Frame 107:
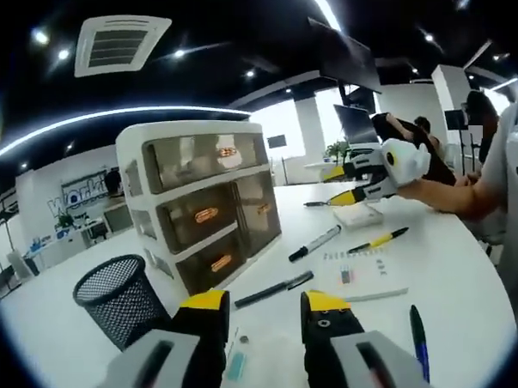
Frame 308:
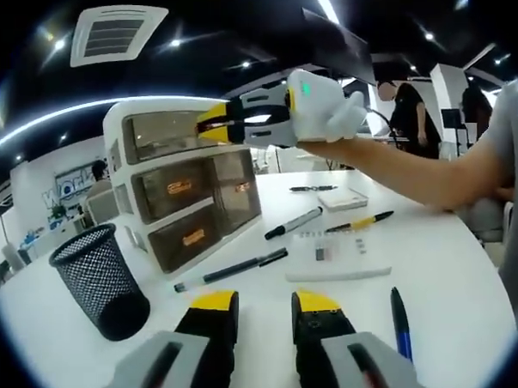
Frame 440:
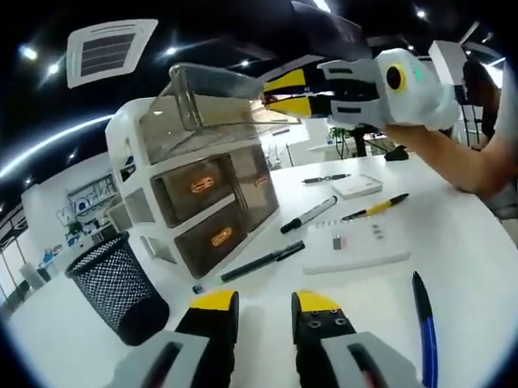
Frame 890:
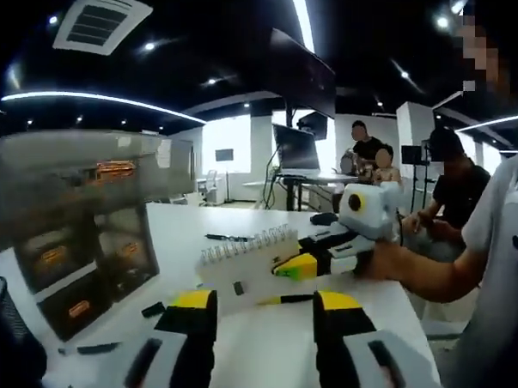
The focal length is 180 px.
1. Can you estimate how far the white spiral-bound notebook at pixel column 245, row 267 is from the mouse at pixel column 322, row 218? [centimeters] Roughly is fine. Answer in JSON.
{"value_cm": 44}
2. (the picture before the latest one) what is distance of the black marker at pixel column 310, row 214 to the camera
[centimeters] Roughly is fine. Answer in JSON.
{"value_cm": 28}
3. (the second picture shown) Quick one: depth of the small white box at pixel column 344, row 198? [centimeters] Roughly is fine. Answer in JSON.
{"value_cm": 36}
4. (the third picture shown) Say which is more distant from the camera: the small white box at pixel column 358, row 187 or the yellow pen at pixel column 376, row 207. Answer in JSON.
{"value": "small white box"}
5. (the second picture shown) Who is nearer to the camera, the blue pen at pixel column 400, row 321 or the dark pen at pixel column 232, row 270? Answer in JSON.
{"value": "blue pen"}
